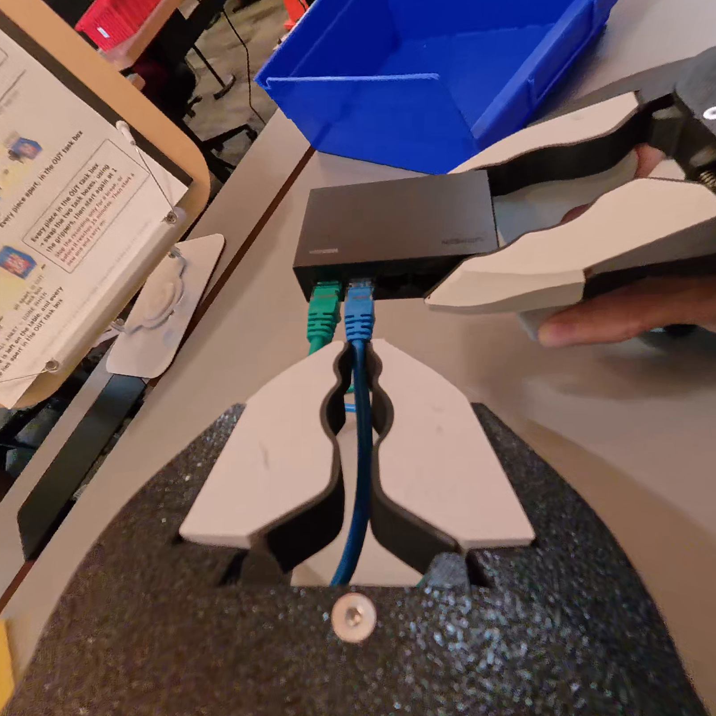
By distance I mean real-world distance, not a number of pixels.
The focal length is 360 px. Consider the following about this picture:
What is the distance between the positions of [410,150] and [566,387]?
25.9cm

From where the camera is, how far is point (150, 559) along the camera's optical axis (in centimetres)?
5.8

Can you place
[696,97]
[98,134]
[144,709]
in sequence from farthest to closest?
[98,134] > [696,97] > [144,709]

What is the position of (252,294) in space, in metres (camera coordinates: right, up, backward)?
(-0.125, 0.073, -0.426)

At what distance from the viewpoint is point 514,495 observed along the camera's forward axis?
69mm

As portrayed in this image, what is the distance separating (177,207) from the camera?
38.1cm

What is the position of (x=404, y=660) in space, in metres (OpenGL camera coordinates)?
(0.006, -0.038, -0.043)

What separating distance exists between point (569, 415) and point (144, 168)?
0.430m

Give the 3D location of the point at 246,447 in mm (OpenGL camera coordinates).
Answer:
(-25, -21, -80)

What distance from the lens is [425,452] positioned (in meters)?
0.079

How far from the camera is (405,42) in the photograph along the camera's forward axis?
0.487m

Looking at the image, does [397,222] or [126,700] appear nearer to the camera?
[126,700]

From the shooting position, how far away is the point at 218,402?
1.228 feet

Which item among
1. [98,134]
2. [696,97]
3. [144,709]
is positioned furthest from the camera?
[98,134]

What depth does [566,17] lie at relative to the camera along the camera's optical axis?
28.3cm

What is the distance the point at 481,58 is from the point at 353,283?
39.7cm

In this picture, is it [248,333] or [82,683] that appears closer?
[82,683]

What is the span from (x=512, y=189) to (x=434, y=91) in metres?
0.137

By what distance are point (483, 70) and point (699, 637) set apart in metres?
0.479

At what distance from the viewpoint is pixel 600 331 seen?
0.142 m

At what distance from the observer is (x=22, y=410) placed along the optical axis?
2069mm

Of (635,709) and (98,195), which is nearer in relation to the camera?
(635,709)

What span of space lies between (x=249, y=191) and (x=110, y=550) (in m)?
0.569
